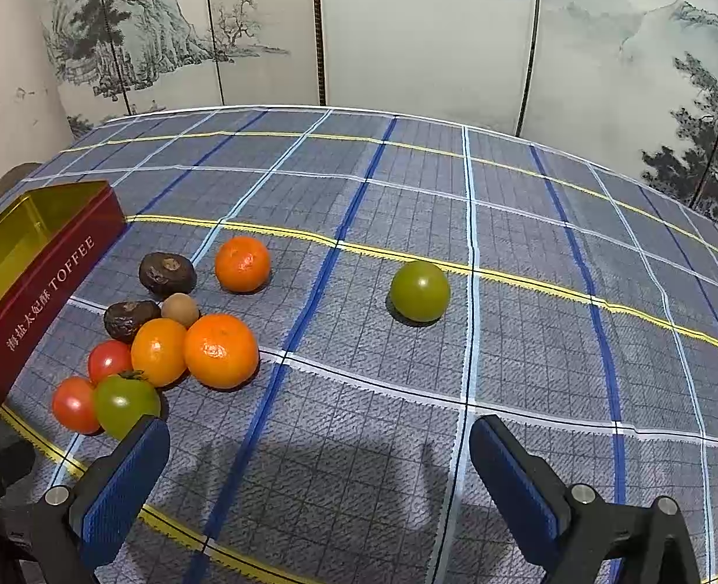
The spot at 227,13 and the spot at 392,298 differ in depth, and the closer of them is the spot at 392,298.
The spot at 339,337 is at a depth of 209 millimetres.
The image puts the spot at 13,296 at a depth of 162 millimetres.
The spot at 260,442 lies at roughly 160 millimetres from the camera.
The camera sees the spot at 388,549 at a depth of 127 millimetres.
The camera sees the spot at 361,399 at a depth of 180 millimetres.
